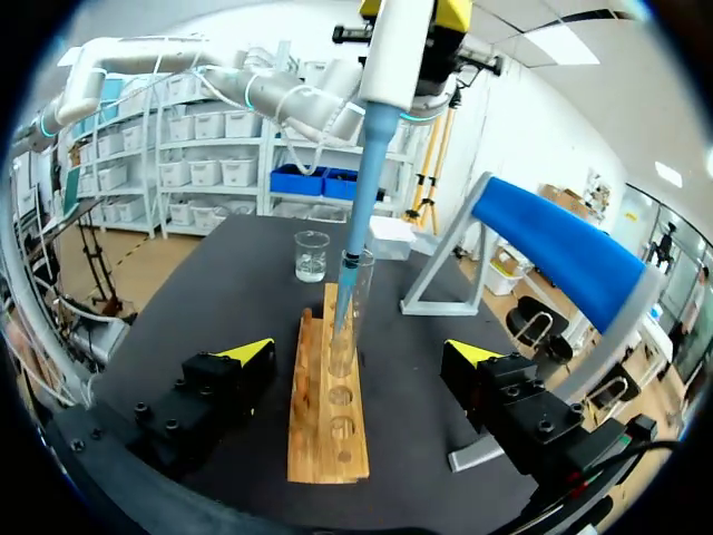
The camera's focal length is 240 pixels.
Q: Report the point-to-point distance between the tube at (x=345, y=336) and the point at (x=241, y=182).
A: ~195.8 centimeters
Q: What depth does the camera see the tube at (x=345, y=336) at?
A: ~16.6 centimeters
Q: Tell me which of the rack at (x=323, y=429) and the point at (x=241, y=182) is more distant from the lens.
A: the point at (x=241, y=182)
